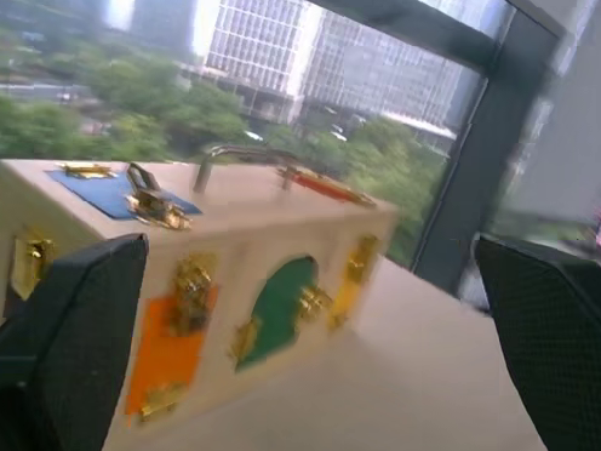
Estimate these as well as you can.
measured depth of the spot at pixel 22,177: 8.3 in
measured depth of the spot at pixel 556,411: 3.0 in
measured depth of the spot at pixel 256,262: 10.3 in
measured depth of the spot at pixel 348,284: 14.8 in
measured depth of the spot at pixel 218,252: 9.0 in
